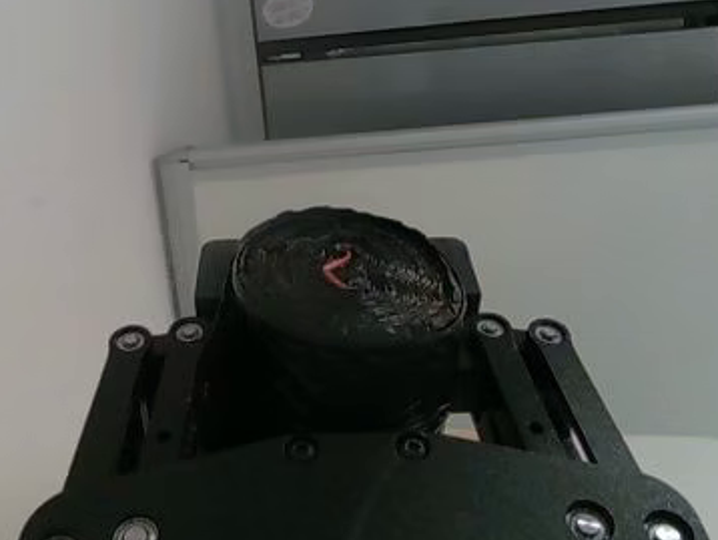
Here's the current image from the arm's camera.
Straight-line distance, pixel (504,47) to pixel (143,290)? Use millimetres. 527
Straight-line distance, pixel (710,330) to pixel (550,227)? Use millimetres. 191
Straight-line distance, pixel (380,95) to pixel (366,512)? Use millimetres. 918
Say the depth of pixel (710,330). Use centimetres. 80.2
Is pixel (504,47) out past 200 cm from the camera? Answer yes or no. no
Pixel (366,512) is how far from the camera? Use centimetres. 10.9
